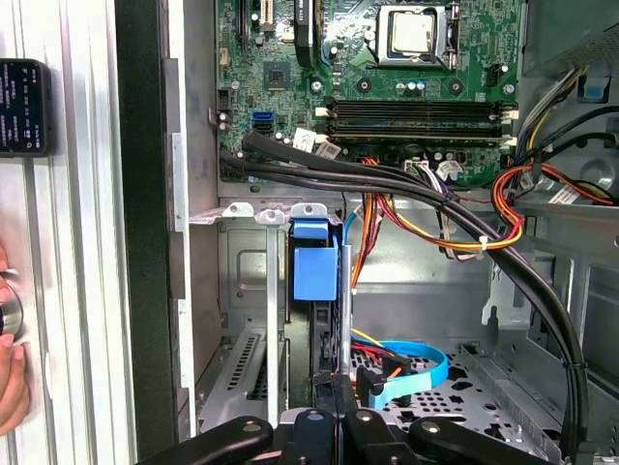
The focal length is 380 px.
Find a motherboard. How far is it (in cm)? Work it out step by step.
Position in the image: (394, 81)
Edges: (218, 92), (515, 92)
Span in pixels = 515 - 218 = 297 px
True span ~ 24.2 cm
Distance from the camera = focal length * true span / span in pixels = 380 * 24.2 / 297 = 31.0 cm
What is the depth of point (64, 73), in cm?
32.7
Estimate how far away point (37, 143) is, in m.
0.32
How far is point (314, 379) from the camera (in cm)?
19.5
